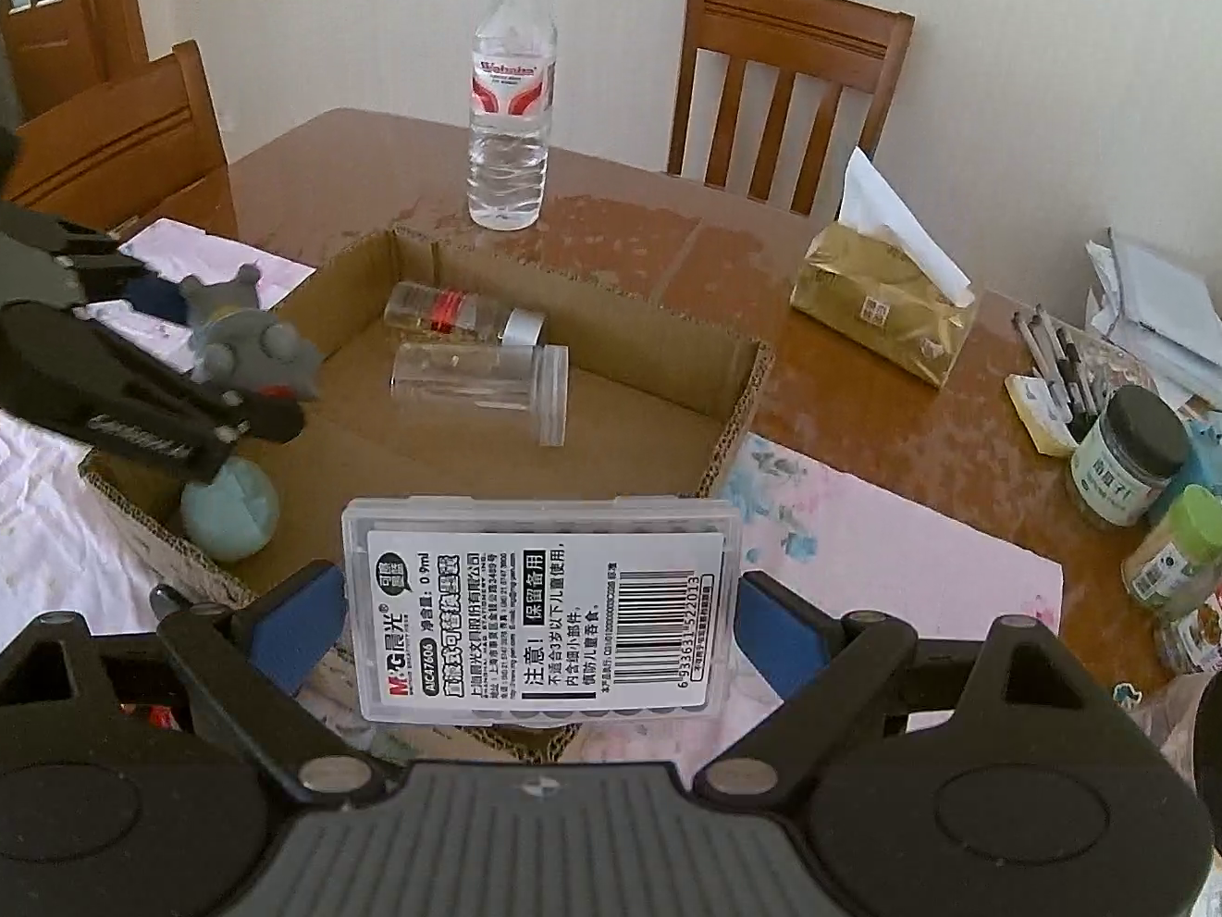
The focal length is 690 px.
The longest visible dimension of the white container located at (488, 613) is 3.0 inches.
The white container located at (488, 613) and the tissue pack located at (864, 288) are 16.0 inches apart.
